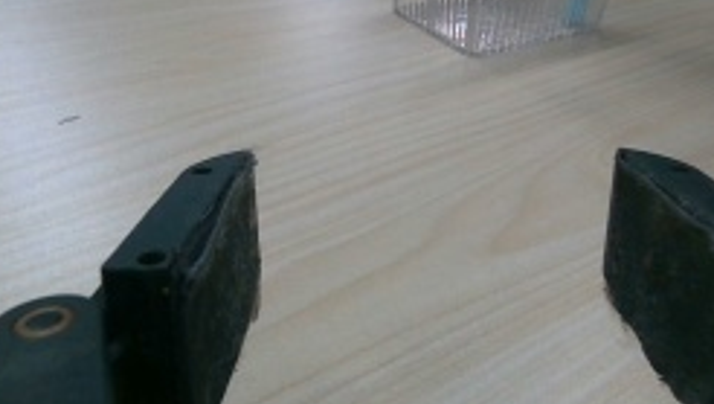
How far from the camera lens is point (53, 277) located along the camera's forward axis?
0.182 m

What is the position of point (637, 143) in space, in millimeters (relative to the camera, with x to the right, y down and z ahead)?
(117, -24, 255)

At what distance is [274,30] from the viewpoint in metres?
0.340

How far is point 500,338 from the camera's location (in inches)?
6.67

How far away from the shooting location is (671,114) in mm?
275

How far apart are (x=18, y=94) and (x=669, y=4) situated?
15.00 inches

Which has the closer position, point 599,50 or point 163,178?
point 163,178

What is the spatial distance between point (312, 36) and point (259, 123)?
0.098 metres

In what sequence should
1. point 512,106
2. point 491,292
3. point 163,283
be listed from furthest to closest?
point 512,106 → point 491,292 → point 163,283

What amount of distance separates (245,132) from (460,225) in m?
0.096

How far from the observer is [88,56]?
303 mm

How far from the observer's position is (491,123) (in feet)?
0.866

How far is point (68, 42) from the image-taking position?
318mm

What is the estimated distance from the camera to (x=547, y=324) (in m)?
0.174

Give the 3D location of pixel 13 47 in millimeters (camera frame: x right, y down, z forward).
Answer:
(-169, -76, 309)

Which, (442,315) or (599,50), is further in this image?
(599,50)

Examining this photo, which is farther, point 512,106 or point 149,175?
point 512,106

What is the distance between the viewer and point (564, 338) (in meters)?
0.170

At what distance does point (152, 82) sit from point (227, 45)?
53mm

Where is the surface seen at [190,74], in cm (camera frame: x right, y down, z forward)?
(-7.7, -6.0, 29.1)

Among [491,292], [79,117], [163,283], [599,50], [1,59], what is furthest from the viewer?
[599,50]

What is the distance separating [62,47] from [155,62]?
0.165 feet
